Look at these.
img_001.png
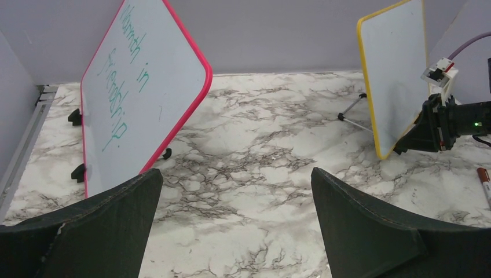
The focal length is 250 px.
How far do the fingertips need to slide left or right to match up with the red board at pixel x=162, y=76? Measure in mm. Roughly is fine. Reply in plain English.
About 100mm left.

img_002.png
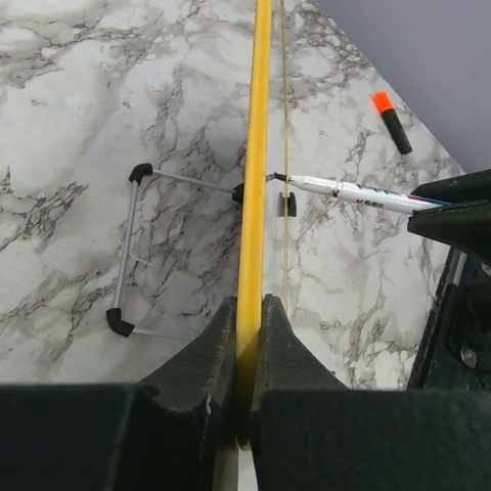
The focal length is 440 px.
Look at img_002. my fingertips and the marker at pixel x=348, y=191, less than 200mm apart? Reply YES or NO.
YES

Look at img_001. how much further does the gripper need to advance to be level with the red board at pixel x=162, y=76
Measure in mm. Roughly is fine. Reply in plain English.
It's 189mm.

